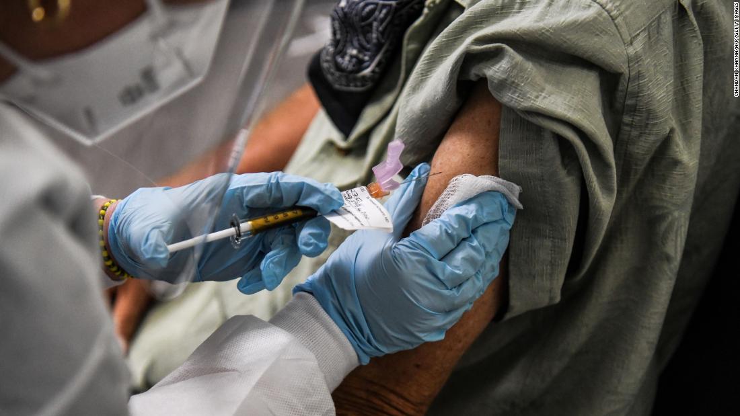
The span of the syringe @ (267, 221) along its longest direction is 6.5 inches.
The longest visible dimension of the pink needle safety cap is 1.3 inches.
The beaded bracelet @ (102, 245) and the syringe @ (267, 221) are 4.0 inches apart.
